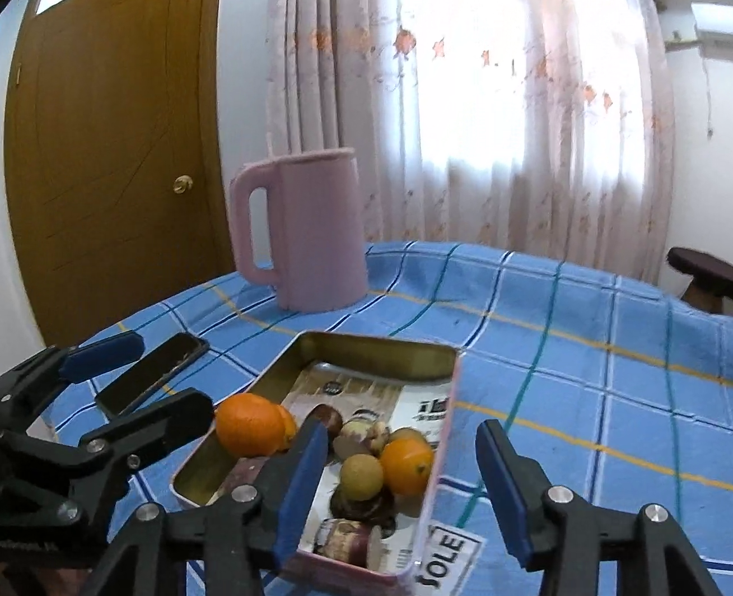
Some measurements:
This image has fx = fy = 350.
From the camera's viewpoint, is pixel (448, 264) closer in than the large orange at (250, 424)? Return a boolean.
False
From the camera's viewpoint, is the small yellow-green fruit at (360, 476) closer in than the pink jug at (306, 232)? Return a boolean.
True
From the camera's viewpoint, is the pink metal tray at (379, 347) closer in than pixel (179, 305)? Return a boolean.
True
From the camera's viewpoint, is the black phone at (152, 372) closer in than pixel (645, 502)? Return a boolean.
False
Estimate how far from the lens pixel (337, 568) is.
11.9cm
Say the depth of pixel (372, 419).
22.6cm
